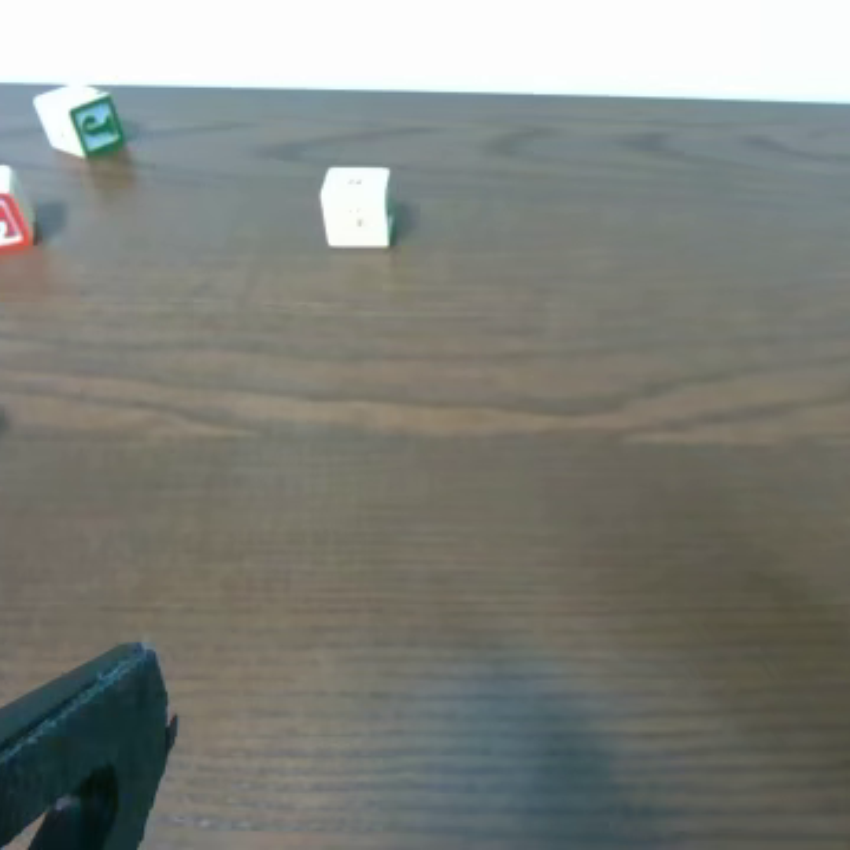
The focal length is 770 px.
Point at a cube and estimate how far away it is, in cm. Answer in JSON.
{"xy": [79, 119], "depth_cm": 44.4}
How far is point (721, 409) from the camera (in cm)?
30.8
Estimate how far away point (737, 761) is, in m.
0.21
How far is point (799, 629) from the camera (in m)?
0.24
